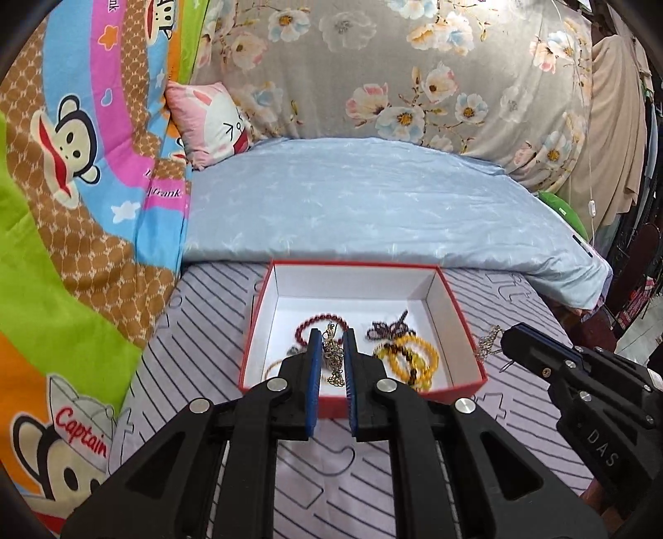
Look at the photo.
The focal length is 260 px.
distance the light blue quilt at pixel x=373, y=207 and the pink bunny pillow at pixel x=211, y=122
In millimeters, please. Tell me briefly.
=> I'd say 640mm.
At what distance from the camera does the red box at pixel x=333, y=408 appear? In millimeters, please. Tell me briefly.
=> Close to 201mm.
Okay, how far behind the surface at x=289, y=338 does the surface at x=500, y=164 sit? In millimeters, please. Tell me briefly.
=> That's about 672mm.
